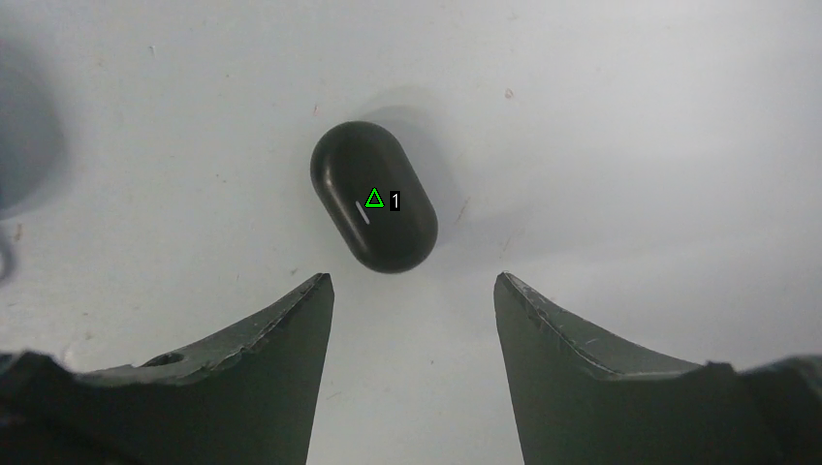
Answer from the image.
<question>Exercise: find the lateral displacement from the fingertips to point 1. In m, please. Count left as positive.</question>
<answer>0.016</answer>
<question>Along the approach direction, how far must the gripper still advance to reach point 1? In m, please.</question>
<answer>0.035</answer>
